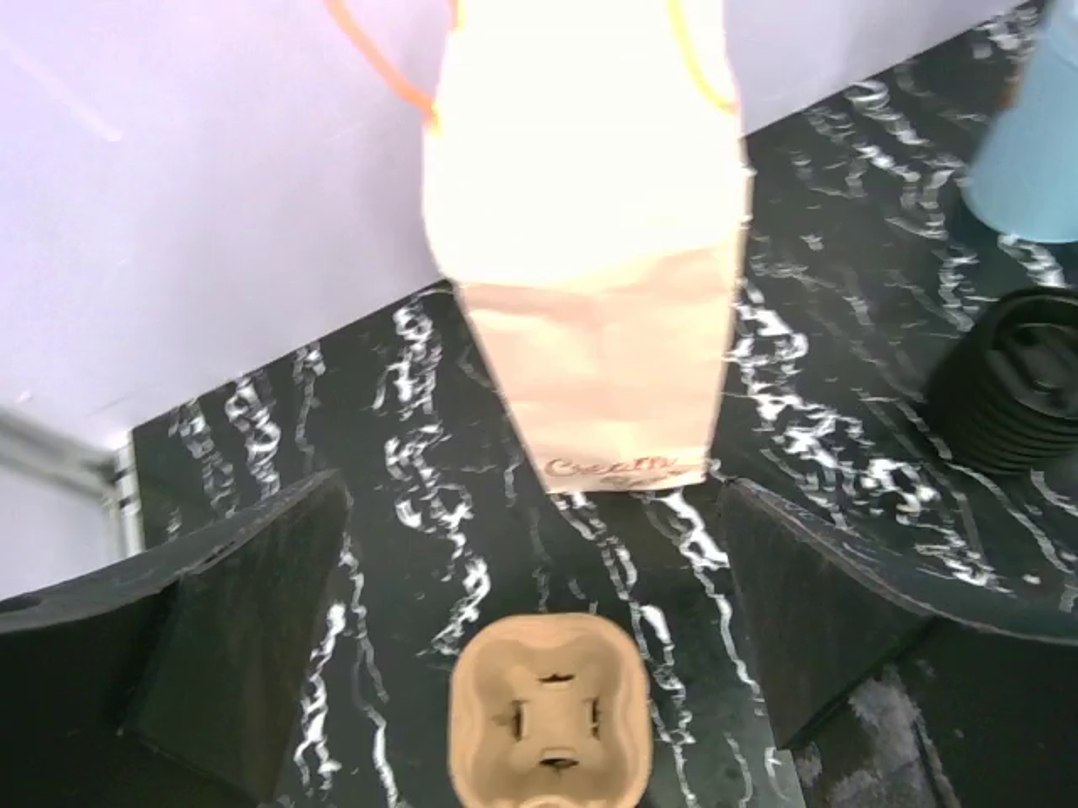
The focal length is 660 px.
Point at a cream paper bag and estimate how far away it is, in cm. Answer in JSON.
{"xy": [590, 180], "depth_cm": 24.1}
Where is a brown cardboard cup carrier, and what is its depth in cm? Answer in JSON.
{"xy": [548, 711], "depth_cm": 38.2}
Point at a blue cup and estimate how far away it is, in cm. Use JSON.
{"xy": [1019, 192], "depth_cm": 46.7}
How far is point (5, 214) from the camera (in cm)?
38.6
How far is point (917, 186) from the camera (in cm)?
52.8
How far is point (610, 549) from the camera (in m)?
0.452
